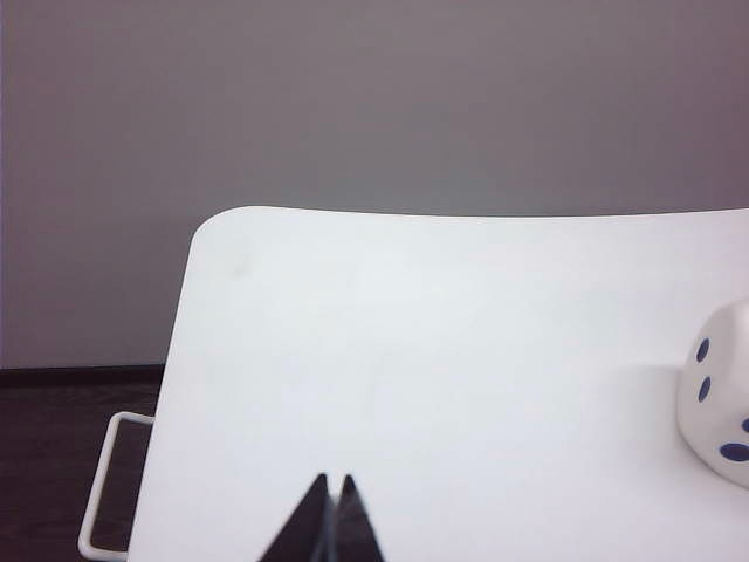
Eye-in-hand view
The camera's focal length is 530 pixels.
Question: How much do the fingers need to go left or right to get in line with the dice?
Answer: 7.3 inches right

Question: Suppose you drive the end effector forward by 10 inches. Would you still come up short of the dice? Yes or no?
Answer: no

